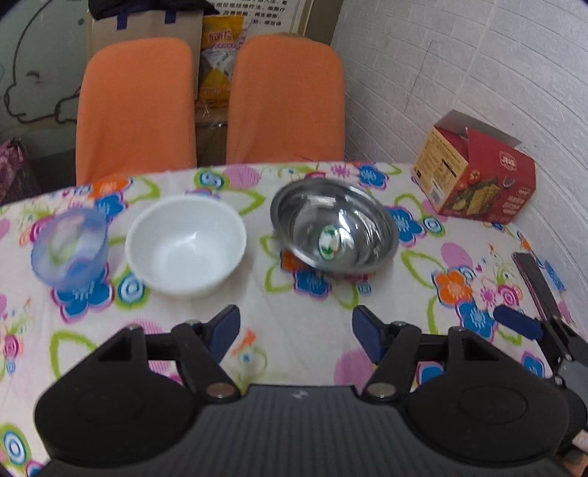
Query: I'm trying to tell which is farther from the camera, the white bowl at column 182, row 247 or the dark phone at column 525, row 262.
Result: The dark phone sits farther back.
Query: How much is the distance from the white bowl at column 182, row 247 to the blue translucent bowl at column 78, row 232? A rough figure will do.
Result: My estimate is 15 cm.
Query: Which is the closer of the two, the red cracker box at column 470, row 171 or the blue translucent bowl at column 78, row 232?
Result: Closer: the blue translucent bowl
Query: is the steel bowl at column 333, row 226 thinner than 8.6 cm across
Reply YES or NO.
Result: NO
